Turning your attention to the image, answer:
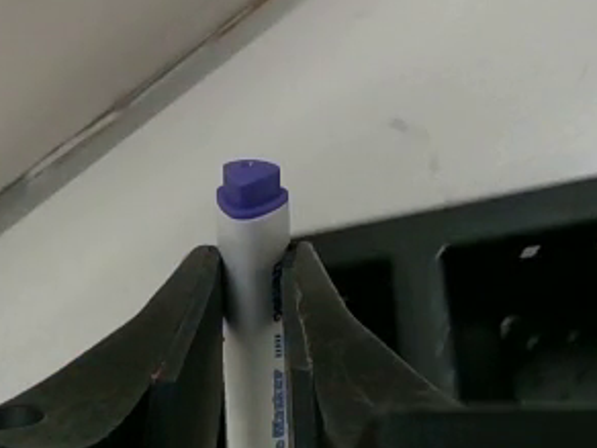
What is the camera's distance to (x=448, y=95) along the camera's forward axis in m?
0.446

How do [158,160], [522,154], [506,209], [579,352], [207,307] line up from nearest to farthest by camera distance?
[207,307] < [506,209] < [579,352] < [522,154] < [158,160]

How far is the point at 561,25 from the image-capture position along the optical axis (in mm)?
432

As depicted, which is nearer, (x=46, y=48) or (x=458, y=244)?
(x=458, y=244)

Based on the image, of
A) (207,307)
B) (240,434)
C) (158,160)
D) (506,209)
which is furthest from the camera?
(158,160)

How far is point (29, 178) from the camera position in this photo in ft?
1.850

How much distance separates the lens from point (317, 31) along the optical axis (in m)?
0.498

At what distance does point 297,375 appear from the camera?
89 mm

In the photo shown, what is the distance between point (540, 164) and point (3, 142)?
339 mm

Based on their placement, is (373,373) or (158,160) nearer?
(373,373)

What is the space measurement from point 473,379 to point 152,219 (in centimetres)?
27.5

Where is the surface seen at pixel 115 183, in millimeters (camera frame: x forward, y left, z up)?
(524, 119, 27)

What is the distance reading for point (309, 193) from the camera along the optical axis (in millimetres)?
459

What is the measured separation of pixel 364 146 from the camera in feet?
1.496

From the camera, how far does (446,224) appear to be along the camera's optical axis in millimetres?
276

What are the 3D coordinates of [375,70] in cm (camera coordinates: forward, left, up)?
(47.0, -4.5, 9.0)

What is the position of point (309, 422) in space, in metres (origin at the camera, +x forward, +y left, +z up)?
(0.078, -0.001, -0.019)

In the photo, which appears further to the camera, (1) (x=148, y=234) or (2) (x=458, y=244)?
(1) (x=148, y=234)

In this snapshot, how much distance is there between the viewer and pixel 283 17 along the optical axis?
0.517m

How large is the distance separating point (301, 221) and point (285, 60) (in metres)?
0.111

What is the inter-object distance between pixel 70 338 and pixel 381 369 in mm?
434

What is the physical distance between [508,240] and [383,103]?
207mm

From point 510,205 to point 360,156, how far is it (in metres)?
0.191
